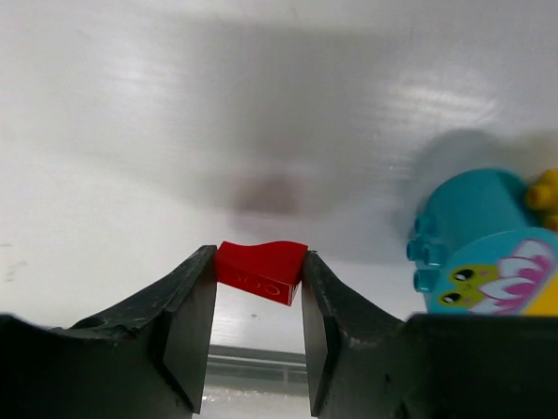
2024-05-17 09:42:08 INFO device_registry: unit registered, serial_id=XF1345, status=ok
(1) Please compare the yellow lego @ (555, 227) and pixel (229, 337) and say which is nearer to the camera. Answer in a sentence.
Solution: The yellow lego @ (555, 227) is closer to the camera.
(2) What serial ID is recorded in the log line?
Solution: The recorded serial ID is XF1345.
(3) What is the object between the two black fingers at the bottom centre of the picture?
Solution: A small red block
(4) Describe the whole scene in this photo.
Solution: A black two-fingered gripper holds a small red block above a shiny, pale surface. To the right are teal and yellow toy bricks, one of them decorated with a yellow cartoon face and pink and white shapes. A grey strip runs across the lower part of the picture behind the gripper.
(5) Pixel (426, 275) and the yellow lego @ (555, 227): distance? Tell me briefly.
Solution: Somewhere around 4.5 centimetres.
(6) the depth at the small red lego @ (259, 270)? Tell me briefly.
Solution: Roughly 14.1 centimetres from the viewpoint.
